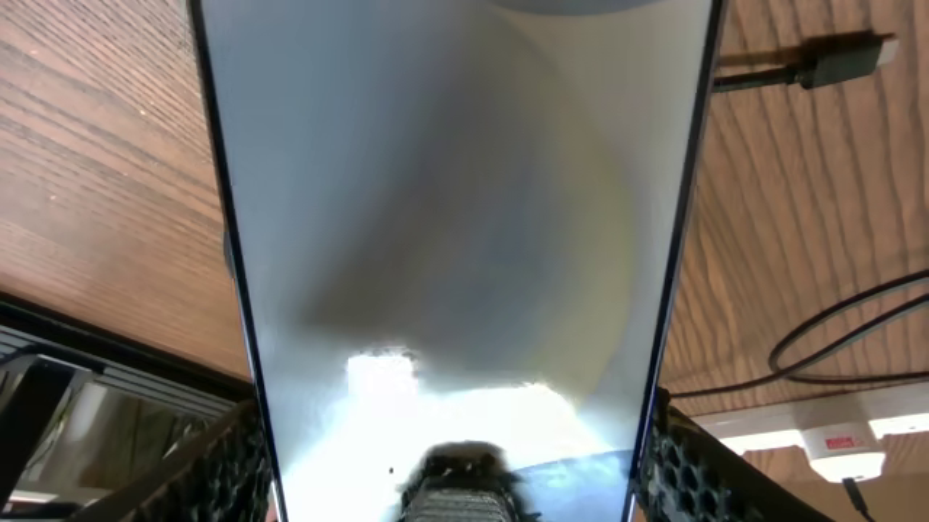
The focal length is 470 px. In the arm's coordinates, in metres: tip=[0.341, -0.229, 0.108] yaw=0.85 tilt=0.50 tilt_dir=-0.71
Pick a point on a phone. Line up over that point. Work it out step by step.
Phone: pixel (456, 137)
Going straight down, the gripper lands at: (461, 428)
Gap right in the picture: about 0.000 m
Gap up in the picture: about 0.053 m
Picture right, in the arm's axes = (cos(yaw), sin(yaw)) = (cos(0.85), sin(0.85)) = (0.660, 0.751)
Picture up, in the arm's axes = (-sin(yaw), cos(yaw)) = (-0.751, 0.660)
Move = gap right * picture right + gap up * picture up = 0.000 * (0.660, 0.751) + 0.053 * (-0.751, 0.660) = (-0.040, 0.035) m
Target = tip + move = (0.341, -0.229) + (-0.040, 0.035) = (0.301, -0.194) m
Length of the move = sqrt((-0.040)^2 + 0.035^2) = 0.053 m
Lined up before the move (within 0.02 m)? 0.053 >= 0.02, so no
